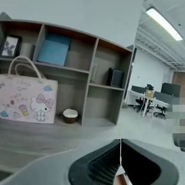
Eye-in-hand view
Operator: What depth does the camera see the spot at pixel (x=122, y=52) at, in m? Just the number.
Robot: 0.614
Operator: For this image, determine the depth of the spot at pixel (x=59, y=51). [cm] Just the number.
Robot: 53.7
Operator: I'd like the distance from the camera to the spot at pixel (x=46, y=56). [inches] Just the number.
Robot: 19.9
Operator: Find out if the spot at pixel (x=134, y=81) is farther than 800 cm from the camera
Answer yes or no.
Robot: No.
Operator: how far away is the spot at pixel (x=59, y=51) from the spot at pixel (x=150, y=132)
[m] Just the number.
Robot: 2.260
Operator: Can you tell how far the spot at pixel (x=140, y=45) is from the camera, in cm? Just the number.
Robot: 297.6
